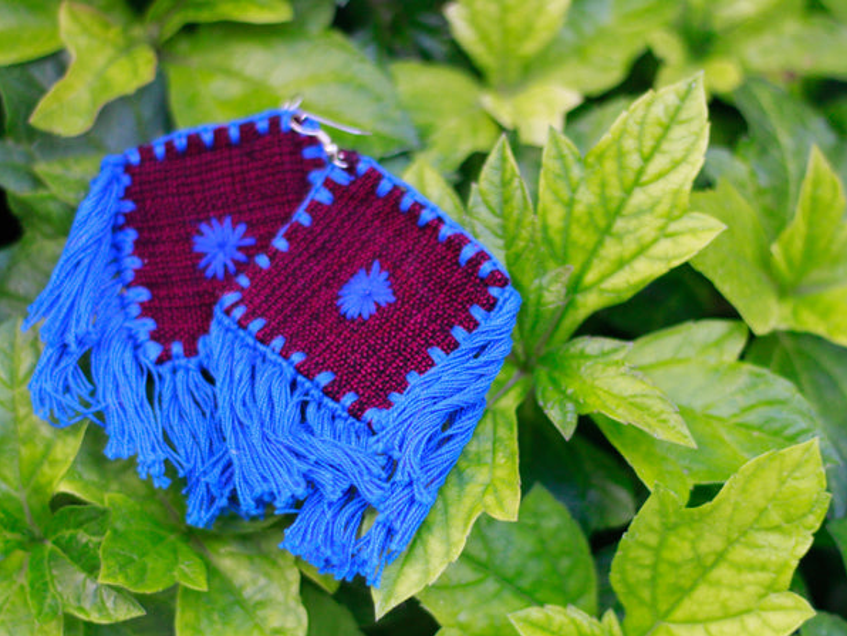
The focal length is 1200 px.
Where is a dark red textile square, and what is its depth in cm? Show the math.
Pixel: (338, 263)
Edges: (230, 312), (498, 269)
Size in the image = √((498 − 230)² + (312 − 269)²) = 271 px
Physical size ≈ 4.5 cm
Distance from the camera = focal length × physical size ÷ size in the image = 1200 × 4.5 ÷ 271 = 19.9 cm
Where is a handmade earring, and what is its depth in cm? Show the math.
Pixel: (354, 364)
Edges: (316, 565), (392, 177)
Size in the image = √((392 − 316)² + (565 − 177)²) = 395 px
Physical size ≈ 6.5 cm
Distance from the camera = focal length × physical size ÷ size in the image = 1200 × 6.5 ÷ 395 = 19.7 cm
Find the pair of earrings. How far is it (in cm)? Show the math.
Pixel: (273, 335)
Edges: (77, 219), (465, 441)
Size in the image = √((465 − 77)² + (441 − 219)²) = 447 px
Physical size ≈ 7.6 cm
Distance from the camera = focal length × physical size ÷ size in the image = 1200 × 7.6 ÷ 447 = 20.4 cm
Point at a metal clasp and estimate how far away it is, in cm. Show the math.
Pixel: (317, 133)
Edges: (283, 104), (348, 165)
Size in the image = √((348 − 283)² + (165 − 104)²) = 89 px
Physical size ≈ 1.6 cm
Distance from the camera = focal length × physical size ÷ size in the image = 1200 × 1.6 ÷ 89 = 21.6 cm
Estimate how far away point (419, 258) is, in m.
0.20
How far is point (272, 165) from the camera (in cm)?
21.6
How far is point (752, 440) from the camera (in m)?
0.20
